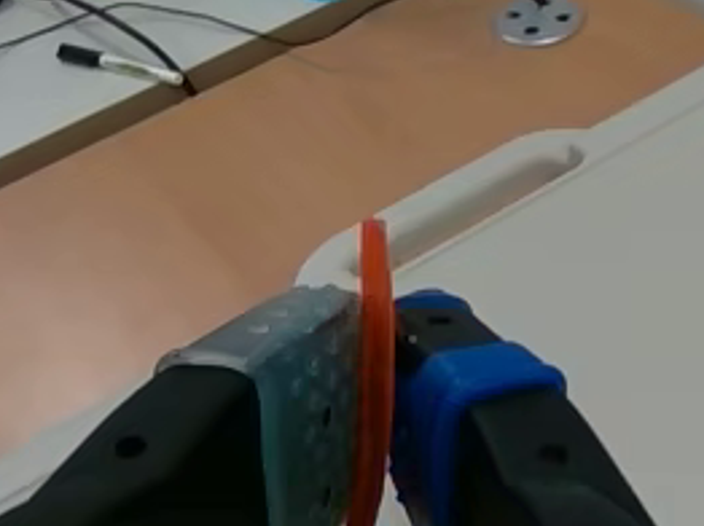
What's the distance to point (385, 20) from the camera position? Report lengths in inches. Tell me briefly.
I'd estimate 36.3 inches.
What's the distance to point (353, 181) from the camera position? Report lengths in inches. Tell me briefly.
I'd estimate 30.5 inches.
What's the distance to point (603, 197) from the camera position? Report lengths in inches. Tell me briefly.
I'd estimate 15.2 inches.
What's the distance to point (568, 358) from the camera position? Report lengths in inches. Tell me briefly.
I'd estimate 13.3 inches.
